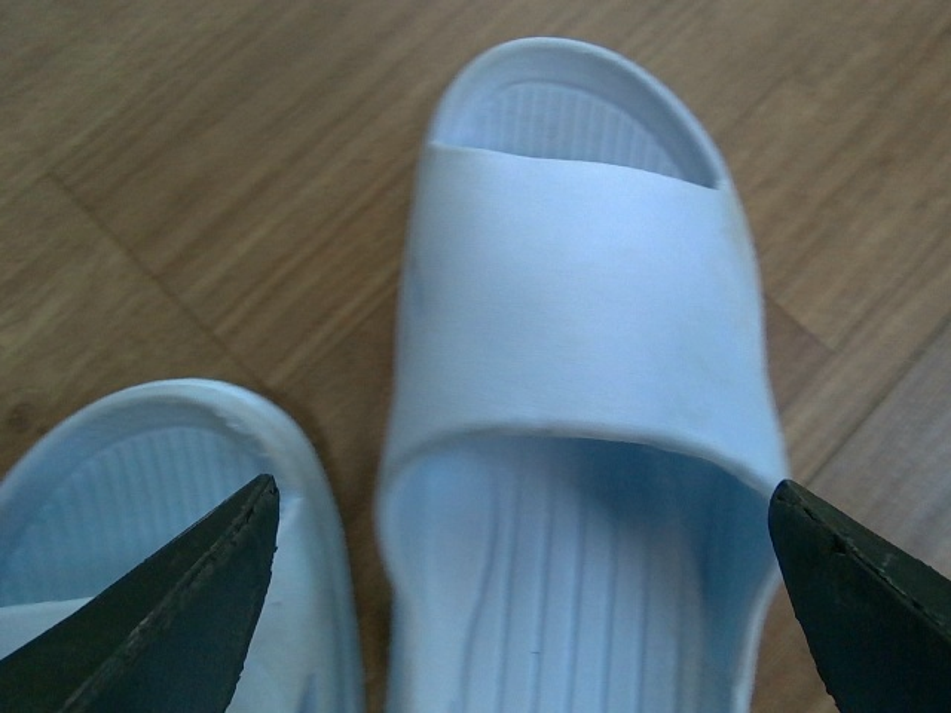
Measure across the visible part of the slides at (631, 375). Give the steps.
Physical size ≈ 7.9 cm
Edge pixels: (396, 375), (767, 375)
Size in the image = 767 - 396 = 371 px
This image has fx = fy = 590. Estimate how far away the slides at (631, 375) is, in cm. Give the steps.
Depth = focal length * physical size / size in the image = 590 * 7.9 / 371 = 12.6 cm
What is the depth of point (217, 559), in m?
0.077
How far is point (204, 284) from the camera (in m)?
0.172
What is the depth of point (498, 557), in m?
0.144
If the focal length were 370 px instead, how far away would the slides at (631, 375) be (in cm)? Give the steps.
Depth = focal length * physical size / size in the image = 370 * 7.9 / 371 = 7.9 cm
